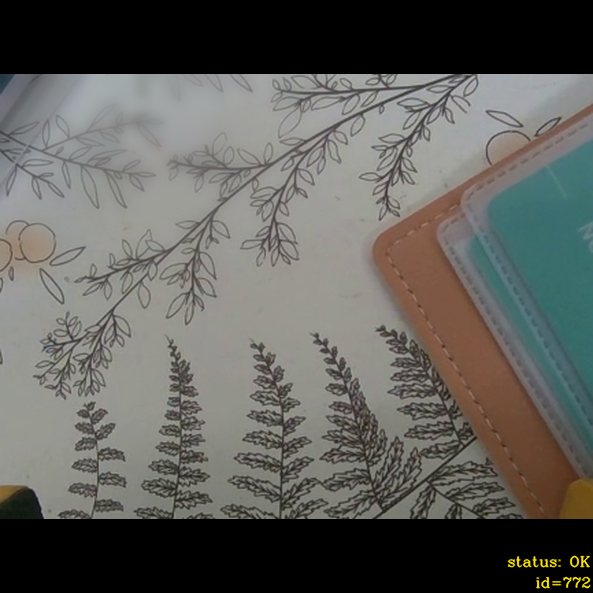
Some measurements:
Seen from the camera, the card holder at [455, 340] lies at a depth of 10.2 cm.
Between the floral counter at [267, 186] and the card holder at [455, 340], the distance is 4.9 cm.
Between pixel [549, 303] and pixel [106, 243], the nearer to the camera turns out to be pixel [549, 303].
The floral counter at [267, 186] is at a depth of 11.3 cm.
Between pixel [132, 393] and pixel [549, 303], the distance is 8.3 cm.
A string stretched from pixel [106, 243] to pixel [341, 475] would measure 7.0 cm.
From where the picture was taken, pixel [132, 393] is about 11.3 cm away.
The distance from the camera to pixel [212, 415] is 10.9 cm.
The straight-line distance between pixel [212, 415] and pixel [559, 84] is 9.5 cm.
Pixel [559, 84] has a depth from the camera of 10.6 cm.
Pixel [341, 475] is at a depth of 10.4 cm.
